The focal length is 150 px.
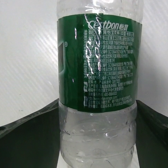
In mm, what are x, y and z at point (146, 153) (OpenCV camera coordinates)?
(41, 45, 94)

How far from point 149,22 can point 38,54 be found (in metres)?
0.113

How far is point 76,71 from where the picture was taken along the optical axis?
0.088 metres

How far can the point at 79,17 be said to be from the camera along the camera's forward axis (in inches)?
3.23

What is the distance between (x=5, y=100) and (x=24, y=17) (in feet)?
0.308

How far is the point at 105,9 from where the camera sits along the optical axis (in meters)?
0.079

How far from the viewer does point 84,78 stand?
0.286 ft

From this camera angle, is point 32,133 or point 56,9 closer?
point 32,133

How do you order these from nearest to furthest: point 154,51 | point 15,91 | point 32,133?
point 32,133 → point 154,51 → point 15,91

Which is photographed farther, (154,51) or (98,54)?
(154,51)

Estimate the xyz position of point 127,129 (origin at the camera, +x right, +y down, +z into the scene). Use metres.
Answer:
(0.029, 0.030, 0.098)

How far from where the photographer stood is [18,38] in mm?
164

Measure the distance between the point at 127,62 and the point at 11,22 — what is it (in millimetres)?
133

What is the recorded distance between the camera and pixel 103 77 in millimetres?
86

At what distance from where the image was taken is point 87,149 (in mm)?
96

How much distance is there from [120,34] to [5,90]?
15.0cm

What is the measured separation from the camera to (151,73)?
0.456 ft
